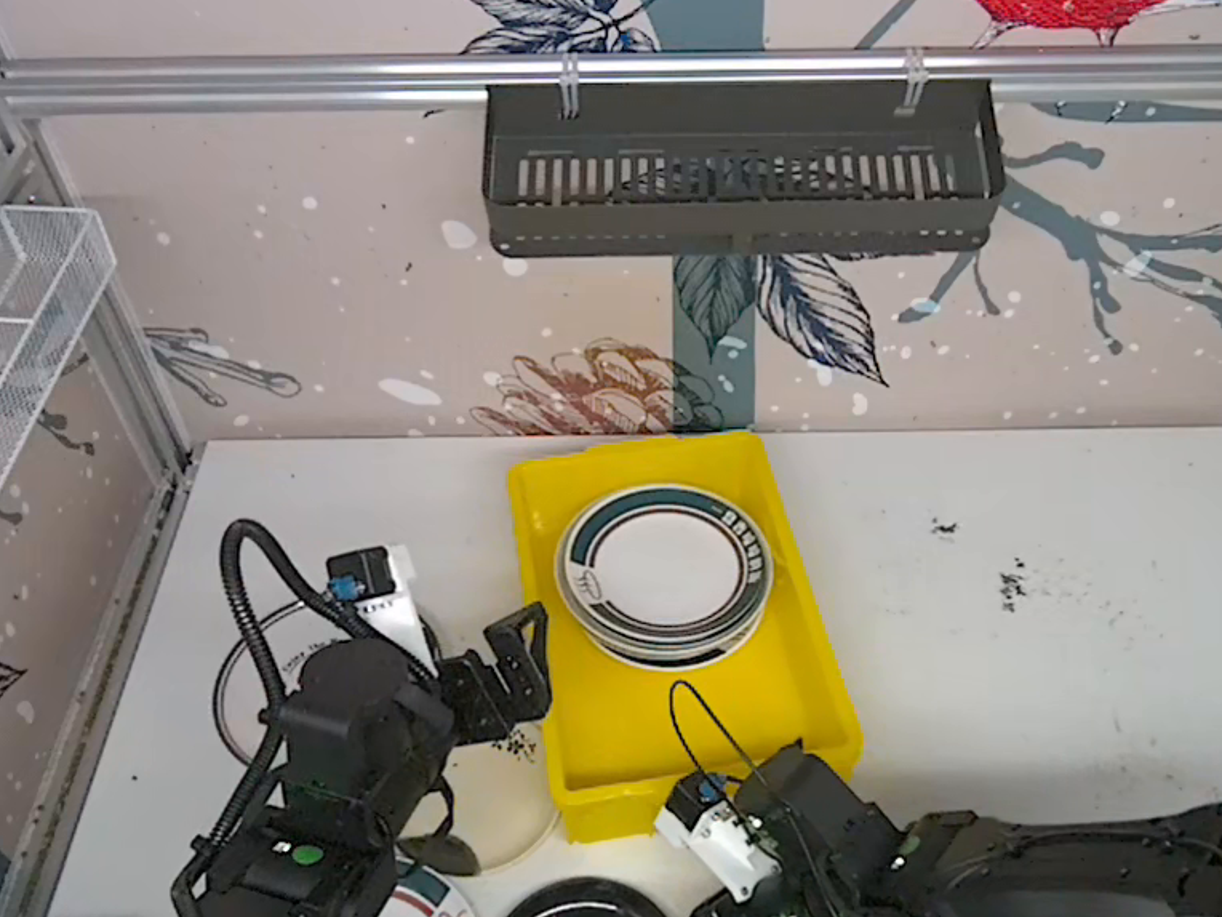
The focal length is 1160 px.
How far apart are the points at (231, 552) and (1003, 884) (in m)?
0.44
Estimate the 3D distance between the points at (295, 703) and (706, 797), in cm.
32.3
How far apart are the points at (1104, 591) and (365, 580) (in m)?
0.74
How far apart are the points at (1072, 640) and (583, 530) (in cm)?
47.1
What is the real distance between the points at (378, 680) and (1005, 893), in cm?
35.4
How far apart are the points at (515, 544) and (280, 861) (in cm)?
47.0
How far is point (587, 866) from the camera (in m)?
0.94
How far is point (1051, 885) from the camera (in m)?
0.59
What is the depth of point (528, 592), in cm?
100.8
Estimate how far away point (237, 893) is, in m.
0.58
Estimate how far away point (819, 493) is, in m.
1.21
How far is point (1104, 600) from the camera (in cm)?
111.6
